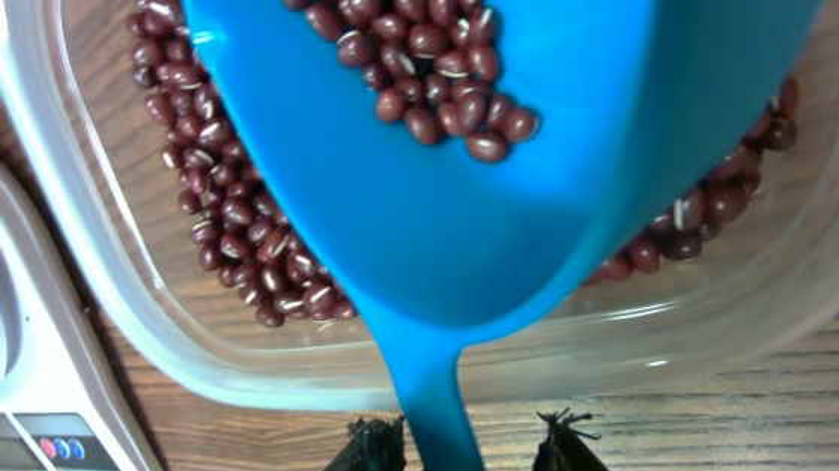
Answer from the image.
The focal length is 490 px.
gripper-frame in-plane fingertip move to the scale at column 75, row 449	left 21 centimetres, down 12 centimetres
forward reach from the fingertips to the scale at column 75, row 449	12 centimetres
